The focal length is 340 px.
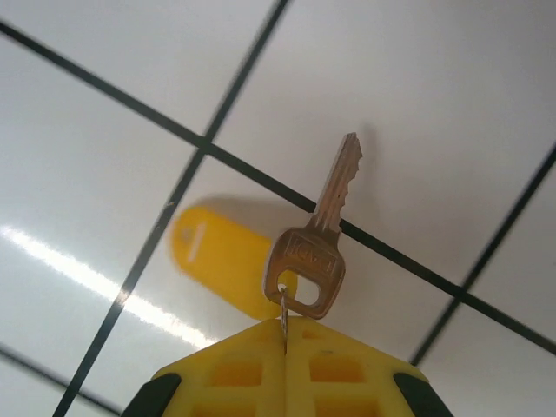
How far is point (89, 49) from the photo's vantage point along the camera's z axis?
0.355 ft

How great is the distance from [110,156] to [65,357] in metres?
0.07

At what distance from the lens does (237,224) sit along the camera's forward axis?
4.46 inches

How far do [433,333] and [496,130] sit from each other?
71mm

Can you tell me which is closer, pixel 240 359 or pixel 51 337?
pixel 240 359

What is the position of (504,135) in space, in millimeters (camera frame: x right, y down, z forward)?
(73, -25, 109)

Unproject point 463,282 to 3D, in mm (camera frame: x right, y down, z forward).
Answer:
(63, 24, 115)

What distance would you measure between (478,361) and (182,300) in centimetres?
10.5

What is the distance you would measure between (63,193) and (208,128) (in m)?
0.05

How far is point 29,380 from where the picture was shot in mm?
122

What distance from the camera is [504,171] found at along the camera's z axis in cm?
11.1

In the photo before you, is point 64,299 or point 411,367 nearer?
point 411,367

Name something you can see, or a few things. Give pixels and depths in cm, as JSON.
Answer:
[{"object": "bronze key", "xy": [317, 242], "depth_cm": 9.8}, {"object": "white table tiles", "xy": [95, 148], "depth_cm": 11.2}]

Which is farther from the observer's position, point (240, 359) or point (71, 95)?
point (71, 95)

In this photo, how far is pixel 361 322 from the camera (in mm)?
118

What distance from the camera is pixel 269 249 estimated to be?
101 millimetres

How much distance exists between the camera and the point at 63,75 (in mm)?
109

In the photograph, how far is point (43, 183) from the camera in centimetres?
11.4
